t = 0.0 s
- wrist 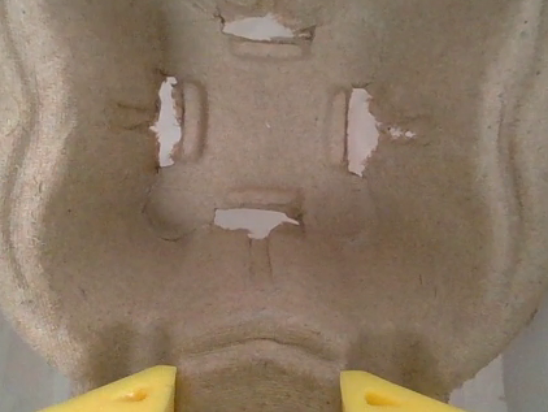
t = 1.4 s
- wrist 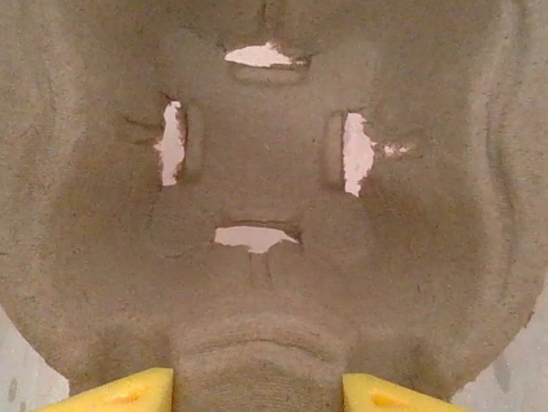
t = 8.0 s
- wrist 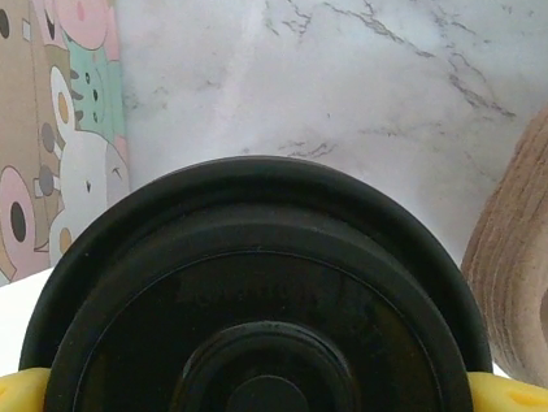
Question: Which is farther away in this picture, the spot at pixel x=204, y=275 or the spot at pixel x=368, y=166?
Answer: The spot at pixel x=368, y=166.

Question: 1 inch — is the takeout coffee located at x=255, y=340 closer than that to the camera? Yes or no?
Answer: No.

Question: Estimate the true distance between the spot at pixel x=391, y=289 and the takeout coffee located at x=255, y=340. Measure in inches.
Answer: 0.9 inches.

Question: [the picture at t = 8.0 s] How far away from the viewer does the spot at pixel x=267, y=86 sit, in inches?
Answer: 7.9 inches.

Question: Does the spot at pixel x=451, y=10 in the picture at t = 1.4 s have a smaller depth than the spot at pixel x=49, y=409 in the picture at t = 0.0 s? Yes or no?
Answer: No.

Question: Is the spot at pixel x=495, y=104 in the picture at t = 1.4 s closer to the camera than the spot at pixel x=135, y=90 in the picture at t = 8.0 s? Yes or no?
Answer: Yes.

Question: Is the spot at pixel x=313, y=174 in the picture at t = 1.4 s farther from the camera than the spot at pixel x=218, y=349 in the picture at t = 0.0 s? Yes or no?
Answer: Yes.

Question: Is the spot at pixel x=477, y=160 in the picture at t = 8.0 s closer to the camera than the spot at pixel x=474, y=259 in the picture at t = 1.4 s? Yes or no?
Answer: No.

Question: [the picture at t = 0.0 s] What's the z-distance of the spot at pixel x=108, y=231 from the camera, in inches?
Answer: 4.0 inches.

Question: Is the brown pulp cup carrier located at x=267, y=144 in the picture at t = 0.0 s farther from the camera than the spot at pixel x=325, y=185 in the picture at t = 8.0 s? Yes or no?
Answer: Yes.

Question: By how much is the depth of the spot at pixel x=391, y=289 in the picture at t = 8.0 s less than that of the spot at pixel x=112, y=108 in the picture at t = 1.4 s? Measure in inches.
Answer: 0.8 inches.

